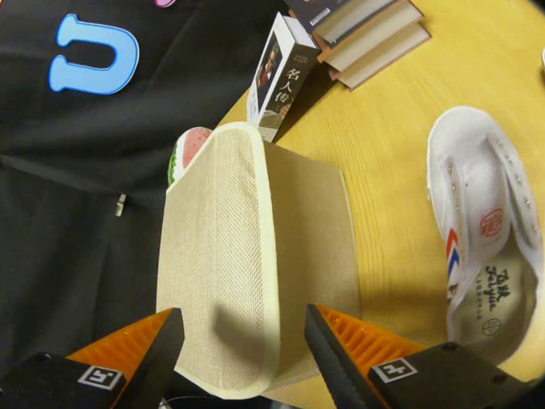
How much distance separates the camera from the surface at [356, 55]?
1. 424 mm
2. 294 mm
2. 294 mm
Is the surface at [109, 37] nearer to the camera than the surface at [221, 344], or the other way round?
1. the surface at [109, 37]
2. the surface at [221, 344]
2. the surface at [221, 344]
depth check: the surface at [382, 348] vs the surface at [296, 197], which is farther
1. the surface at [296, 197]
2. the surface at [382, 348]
1. the surface at [296, 197]
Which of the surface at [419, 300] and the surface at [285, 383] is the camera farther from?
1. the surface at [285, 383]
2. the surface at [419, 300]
2. the surface at [419, 300]
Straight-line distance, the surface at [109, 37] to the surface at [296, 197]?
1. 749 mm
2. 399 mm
1. 749 mm
